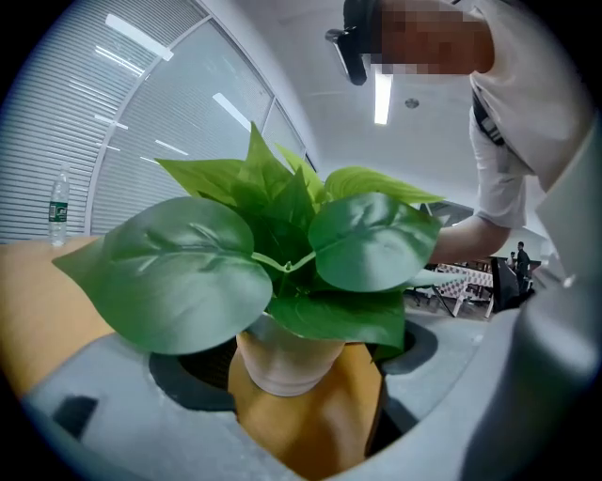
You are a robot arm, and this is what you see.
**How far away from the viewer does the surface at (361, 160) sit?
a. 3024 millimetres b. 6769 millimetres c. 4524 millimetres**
a.

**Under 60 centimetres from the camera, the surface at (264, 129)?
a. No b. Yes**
a.

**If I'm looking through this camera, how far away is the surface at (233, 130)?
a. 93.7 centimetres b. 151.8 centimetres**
a.

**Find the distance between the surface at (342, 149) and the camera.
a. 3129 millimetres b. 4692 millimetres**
a.

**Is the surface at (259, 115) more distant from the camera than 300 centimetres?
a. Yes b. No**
b.

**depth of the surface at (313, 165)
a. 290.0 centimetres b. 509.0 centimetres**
a.

